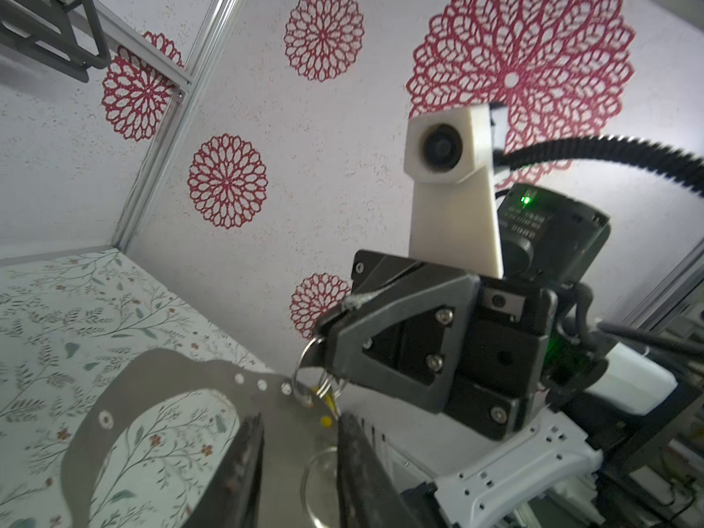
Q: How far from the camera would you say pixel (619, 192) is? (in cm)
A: 66.0 centimetres
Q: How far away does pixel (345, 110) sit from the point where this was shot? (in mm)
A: 644 millimetres
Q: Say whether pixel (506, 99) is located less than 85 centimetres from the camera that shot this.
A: yes
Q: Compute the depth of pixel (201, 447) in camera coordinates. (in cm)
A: 40.7 centimetres
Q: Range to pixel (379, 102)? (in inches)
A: 25.2 inches
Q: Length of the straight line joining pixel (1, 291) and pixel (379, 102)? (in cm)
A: 74.2 centimetres
